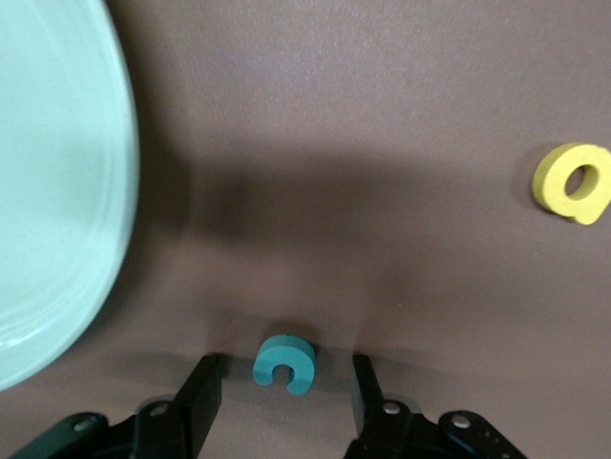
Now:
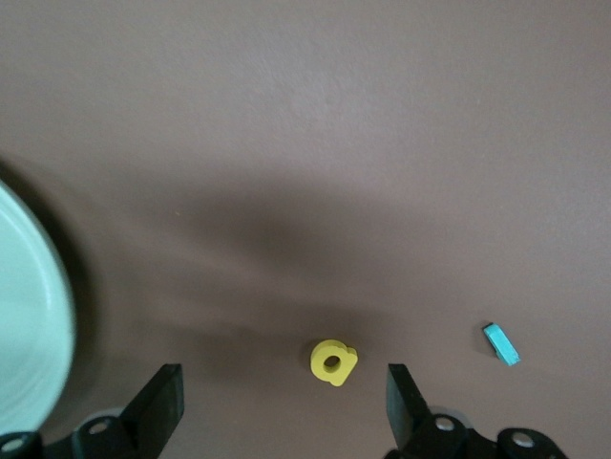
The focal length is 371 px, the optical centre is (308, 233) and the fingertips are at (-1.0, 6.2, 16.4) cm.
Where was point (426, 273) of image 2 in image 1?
out of view
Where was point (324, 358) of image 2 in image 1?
[568, 170]
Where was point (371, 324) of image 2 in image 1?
out of view
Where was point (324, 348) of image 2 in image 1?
[569, 152]
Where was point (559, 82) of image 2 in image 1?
out of view
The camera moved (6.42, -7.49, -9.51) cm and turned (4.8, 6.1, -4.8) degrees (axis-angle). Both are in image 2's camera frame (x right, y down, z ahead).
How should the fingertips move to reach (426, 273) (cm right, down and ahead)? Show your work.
In image 1: out of view, so can't triangulate
Estimated depth ~ 21.9 cm
Right of the camera = (x - centre x) * depth / focal length = (426 - 308) * 21.9 / 371 = 7.0 cm
Down from the camera = (y - centre y) * depth / focal length = (273 - 233) * 21.9 / 371 = 2.4 cm
From the fingertips = (right, down, depth) - fingertips = (7.0, 2.4, 21.9) - (-1.0, 6.2, 16.4) = (8.0, -3.8, 5.5) cm
Between the fingers? no
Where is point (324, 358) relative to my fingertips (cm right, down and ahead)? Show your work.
In image 1: (568, 170)
Lens distortion: small
With the camera's turn undone = (568, 170) rotated by (-4.8, -6.1, 4.8) degrees = (514, 223)
Disparity in x = 514 - 324 = 190 px
Pixels from centre = 514 - 308 = 206 px
Depth = (focal length * move right - pixels from centre * move ahead) / disparity = (371 * 6.42 - 206 * (-9.51)) / 190 = (2381.82 - (-1959.06)) / 190 = 4340.88 / 190 = 22.8 cm
Right of the camera = (x - centre x) * depth / focal length = (324 - 308) * 22.8 / 371 = 1.0 cm
Down from the camera = (y - centre y) * depth / focal length = (358 - 233) * 22.8 / 371 = 7.7 cm
From the fingertips = (right, down, depth) - fingertips = (1.0, 7.7, 22.8) - (-1.0, 6.2, 16.4) = (2.0, 1.5, 6.4) cm
Between the fingers? no
